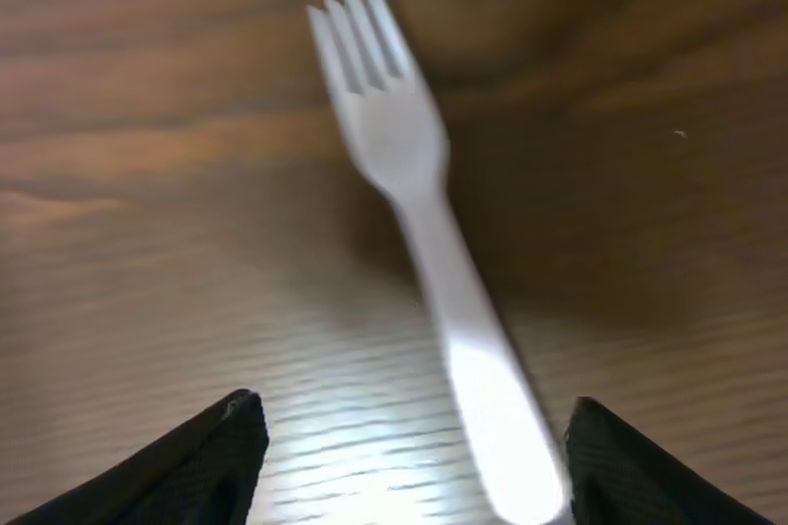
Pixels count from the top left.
[request] In the camera on the hand, the white fork is how much up or down from the gripper center line? A rough figure will do. Use a full sentence.
[reply] Seen from the wrist camera, the white fork sits off the gripper axis vertically, at 6 centimetres up.
[request] how far do I still have to push forward to be even with the white fork
A rough figure will do. Use a full sentence.
[reply] The approach-axis offset between the TCP and the white fork is 7 centimetres.
[request] What is the lateral distance, with direction, from the gripper tips to the white fork? A rough figure will do. Use a full sentence.
[reply] Compared with the fingertips, the white fork sits off to the side by 1 centimetre left.
